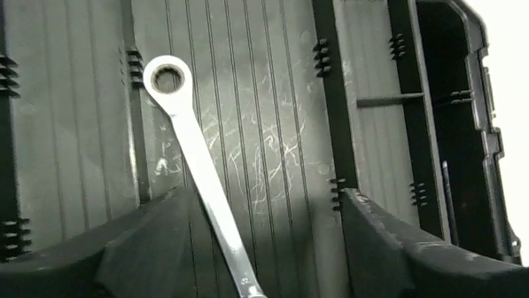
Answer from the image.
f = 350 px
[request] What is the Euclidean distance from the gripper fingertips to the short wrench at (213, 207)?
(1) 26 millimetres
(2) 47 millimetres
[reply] (1) 26 millimetres
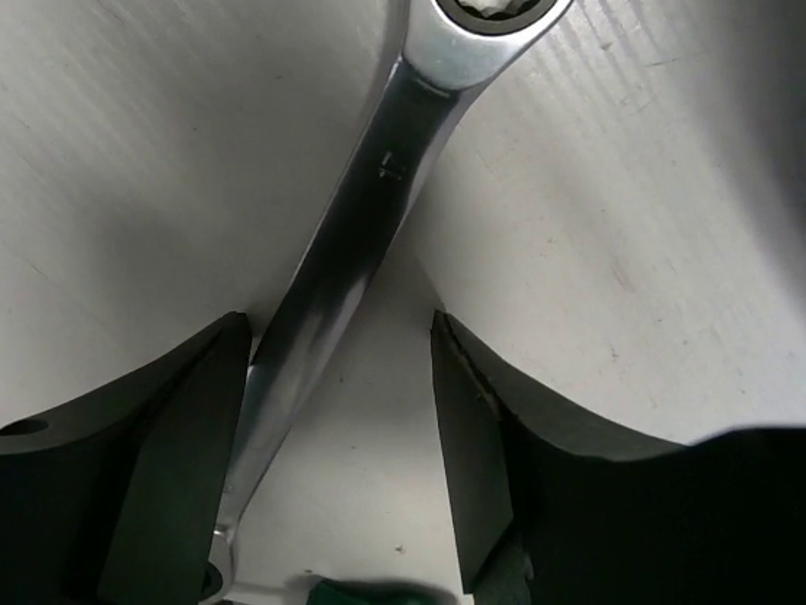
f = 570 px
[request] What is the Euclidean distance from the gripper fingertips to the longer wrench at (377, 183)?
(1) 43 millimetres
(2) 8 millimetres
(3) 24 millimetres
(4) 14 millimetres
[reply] (1) 43 millimetres
